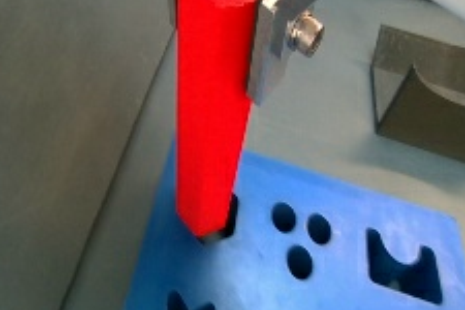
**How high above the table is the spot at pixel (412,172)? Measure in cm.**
About 0.0 cm.

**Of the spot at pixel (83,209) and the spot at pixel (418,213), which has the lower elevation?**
The spot at pixel (83,209).

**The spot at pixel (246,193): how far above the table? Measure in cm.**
About 5.0 cm.

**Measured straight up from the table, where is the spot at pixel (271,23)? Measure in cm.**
About 19.8 cm.

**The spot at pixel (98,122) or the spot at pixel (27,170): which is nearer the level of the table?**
The spot at pixel (98,122).

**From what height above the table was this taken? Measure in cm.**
About 26.6 cm.

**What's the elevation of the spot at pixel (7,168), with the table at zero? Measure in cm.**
About 6.8 cm.

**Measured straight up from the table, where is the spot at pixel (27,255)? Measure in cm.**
About 3.8 cm.

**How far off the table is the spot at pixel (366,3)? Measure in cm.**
About 0.0 cm.

